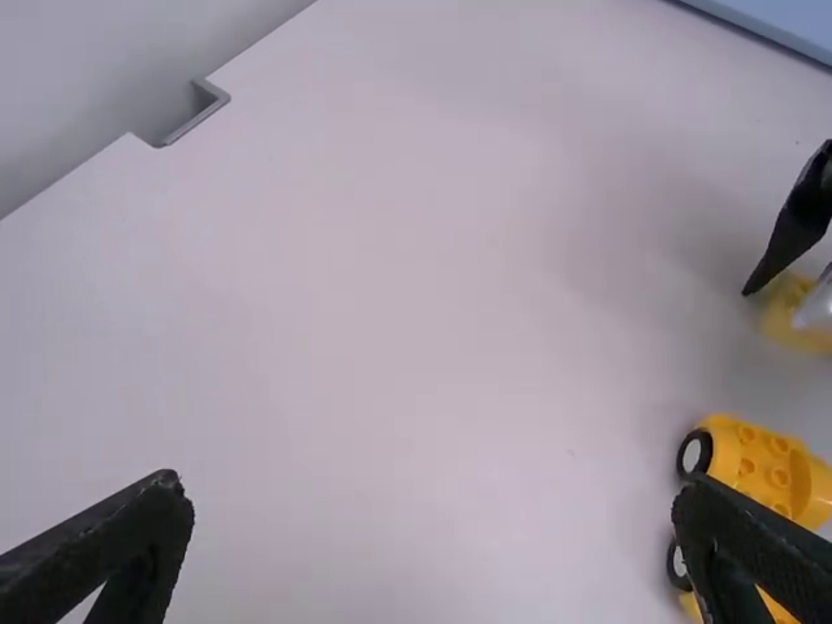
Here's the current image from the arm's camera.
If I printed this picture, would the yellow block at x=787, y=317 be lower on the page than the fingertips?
No.
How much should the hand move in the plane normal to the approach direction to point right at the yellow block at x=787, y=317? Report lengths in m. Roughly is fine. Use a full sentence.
The alignment correction needed for the yellow block at x=787, y=317 in gripper coordinates is 0.22 m right and 0.06 m down.
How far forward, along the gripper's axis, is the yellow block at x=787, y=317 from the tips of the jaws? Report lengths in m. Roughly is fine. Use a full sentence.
The fingertips would come level with the yellow block at x=787, y=317 after a forward move of 0.20 m.
